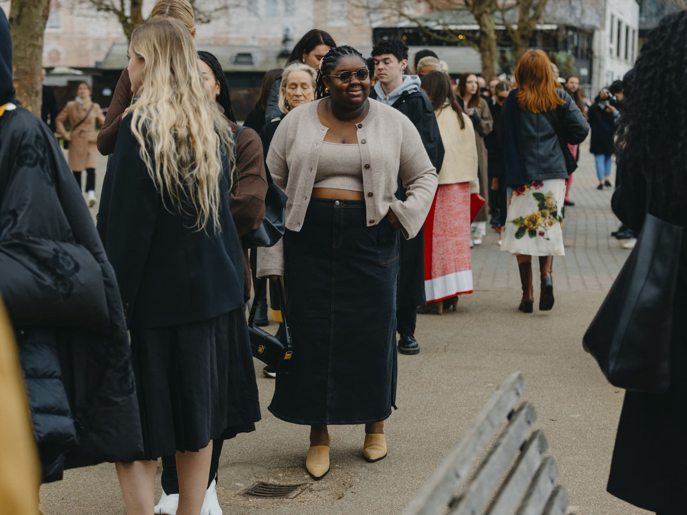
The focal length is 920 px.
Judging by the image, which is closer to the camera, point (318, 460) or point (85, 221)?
point (85, 221)

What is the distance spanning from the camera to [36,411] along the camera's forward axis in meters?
2.15

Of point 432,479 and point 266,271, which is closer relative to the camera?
point 432,479

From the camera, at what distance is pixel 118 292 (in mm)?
2397

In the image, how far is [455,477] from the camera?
1.67m

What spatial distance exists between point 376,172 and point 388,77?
7.20ft

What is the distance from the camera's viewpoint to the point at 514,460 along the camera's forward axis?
2.43 meters

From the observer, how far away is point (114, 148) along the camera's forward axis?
318 centimetres

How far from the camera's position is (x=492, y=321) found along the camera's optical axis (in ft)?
23.7

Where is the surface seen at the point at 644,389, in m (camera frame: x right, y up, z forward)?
(0.71, -0.31, 2.17)

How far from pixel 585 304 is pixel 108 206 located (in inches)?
218

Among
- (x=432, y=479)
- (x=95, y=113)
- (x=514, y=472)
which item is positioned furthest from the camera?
(x=95, y=113)

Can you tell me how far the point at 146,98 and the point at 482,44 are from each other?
25212mm

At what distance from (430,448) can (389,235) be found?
1.09 metres

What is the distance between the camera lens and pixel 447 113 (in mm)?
7551

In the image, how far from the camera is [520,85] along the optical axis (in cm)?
729

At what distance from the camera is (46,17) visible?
402 inches

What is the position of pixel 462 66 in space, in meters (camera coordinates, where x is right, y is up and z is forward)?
(5.65, 9.08, 43.90)

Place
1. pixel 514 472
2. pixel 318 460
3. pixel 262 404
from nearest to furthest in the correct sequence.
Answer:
pixel 514 472
pixel 318 460
pixel 262 404

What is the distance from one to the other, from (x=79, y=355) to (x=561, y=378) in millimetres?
3911

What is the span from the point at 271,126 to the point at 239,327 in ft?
7.95

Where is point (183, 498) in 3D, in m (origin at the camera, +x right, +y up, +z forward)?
(-0.56, -0.85, 3.25)

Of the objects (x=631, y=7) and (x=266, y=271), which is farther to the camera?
(x=631, y=7)
